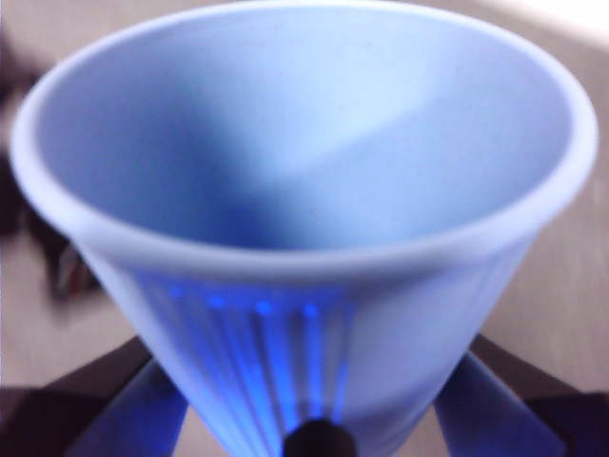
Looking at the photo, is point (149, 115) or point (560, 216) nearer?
point (149, 115)

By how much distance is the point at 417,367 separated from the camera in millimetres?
68

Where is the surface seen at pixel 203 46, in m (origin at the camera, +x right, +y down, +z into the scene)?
(-0.024, -0.040, 0.095)

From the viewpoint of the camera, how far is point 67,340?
343mm

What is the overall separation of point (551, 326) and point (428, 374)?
13.88 inches

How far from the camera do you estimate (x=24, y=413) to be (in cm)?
5.4

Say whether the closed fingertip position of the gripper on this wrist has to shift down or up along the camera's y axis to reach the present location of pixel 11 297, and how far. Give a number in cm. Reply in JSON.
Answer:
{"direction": "down", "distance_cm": 3.3}

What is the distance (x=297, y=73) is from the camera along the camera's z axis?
104 millimetres

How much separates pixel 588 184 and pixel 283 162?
46.1 centimetres

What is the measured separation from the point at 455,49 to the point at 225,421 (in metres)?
0.086

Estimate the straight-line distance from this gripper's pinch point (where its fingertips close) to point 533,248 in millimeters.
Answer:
349

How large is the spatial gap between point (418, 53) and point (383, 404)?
0.235 ft

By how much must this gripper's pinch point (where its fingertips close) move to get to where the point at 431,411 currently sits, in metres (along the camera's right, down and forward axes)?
(0.090, 0.113, 0.191)

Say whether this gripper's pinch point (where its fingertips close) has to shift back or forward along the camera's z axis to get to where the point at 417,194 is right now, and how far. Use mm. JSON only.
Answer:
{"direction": "back", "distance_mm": 27}

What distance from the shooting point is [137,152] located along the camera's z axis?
0.091m

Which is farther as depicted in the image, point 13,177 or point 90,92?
point 13,177

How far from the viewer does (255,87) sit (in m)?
0.104

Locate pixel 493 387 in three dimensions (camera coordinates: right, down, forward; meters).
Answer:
(0.036, 0.032, 0.085)

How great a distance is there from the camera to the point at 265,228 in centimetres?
12.5

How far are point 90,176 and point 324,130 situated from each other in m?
0.057

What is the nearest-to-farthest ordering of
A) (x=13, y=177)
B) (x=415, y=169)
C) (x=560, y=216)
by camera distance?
1. (x=415, y=169)
2. (x=13, y=177)
3. (x=560, y=216)

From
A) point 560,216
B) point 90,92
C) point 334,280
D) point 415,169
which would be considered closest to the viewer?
point 334,280

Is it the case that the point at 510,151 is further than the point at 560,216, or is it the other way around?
the point at 560,216

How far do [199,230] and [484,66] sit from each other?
3.02 inches

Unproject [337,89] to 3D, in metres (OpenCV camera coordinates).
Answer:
(0.006, -0.034, 0.105)

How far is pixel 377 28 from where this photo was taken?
0.314 feet

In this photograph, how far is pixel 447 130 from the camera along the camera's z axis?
95 mm
